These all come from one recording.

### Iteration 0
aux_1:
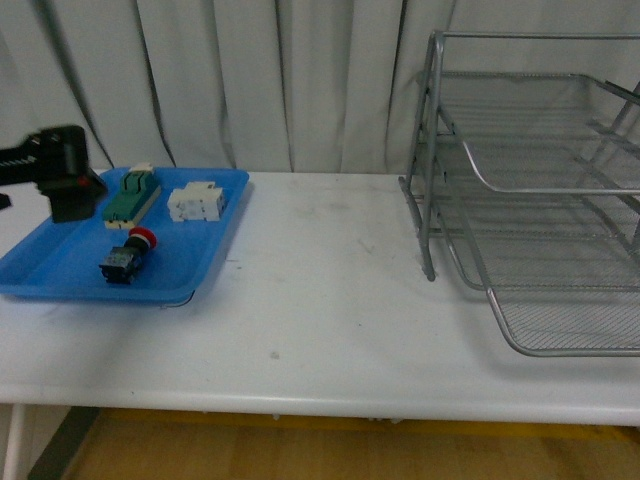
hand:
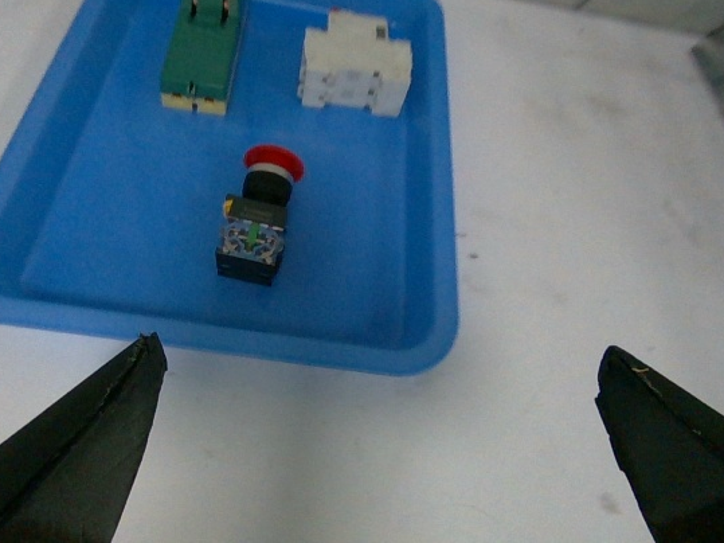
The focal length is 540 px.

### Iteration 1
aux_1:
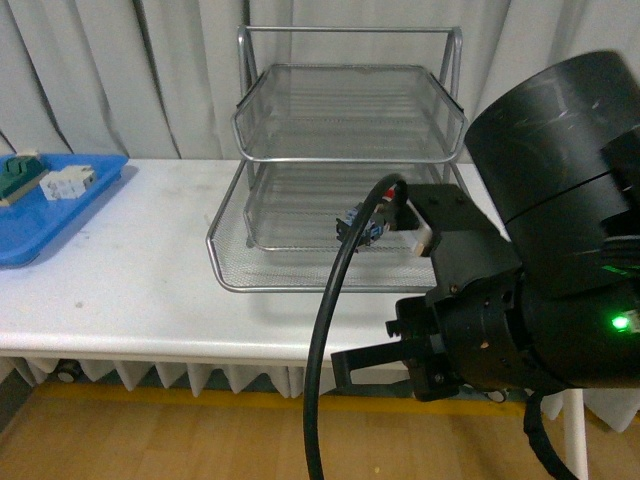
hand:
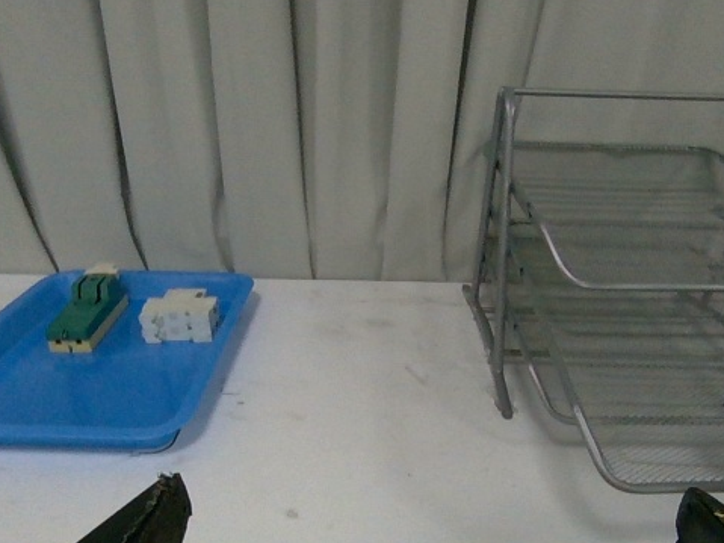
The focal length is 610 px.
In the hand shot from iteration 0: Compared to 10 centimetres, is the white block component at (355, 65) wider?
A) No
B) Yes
A
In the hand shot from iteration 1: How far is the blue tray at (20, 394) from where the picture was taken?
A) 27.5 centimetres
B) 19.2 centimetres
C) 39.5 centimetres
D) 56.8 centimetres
D
